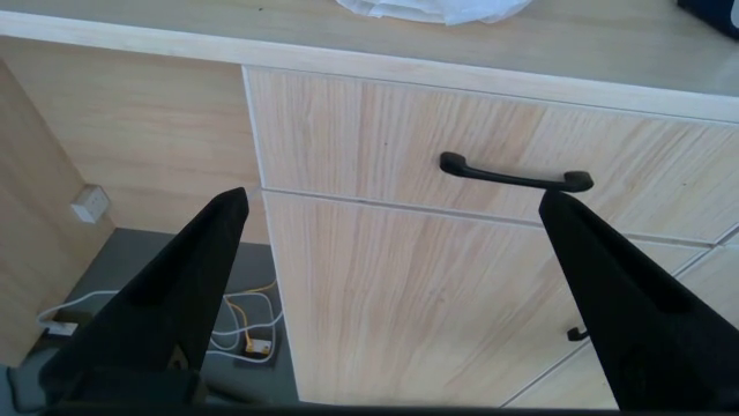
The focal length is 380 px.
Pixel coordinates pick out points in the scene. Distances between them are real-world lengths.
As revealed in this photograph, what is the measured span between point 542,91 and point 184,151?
3.239 feet

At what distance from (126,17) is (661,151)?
1.432ft

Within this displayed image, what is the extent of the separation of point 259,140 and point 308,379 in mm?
651

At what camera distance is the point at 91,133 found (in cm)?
100.7

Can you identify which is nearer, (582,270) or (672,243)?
(582,270)

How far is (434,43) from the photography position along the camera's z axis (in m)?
0.285

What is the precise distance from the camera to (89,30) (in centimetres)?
28.1

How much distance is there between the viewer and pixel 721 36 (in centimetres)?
31.3

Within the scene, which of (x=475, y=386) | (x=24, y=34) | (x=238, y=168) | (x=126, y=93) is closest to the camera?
(x=24, y=34)

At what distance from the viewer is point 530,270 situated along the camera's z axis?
0.448 meters

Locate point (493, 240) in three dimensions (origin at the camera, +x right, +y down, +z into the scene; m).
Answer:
(0.138, 0.029, 0.417)

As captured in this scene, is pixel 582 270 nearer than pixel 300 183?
Yes

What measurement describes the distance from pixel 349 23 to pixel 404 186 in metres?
0.153

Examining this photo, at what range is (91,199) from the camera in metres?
1.129

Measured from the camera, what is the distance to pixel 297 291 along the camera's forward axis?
551 mm

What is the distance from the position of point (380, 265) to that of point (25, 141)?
1.021 meters

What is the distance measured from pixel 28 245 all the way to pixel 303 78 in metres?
1.113

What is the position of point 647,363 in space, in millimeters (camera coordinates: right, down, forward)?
(59, 31, 80)

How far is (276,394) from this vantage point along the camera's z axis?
104.8 centimetres

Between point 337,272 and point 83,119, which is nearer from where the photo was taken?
point 337,272

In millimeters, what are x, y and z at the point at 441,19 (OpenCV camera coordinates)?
(58, -155, 297)

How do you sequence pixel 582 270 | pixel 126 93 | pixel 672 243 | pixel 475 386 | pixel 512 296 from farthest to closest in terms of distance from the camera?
pixel 126 93 → pixel 475 386 → pixel 512 296 → pixel 672 243 → pixel 582 270

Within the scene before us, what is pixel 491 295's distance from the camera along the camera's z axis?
0.497 m
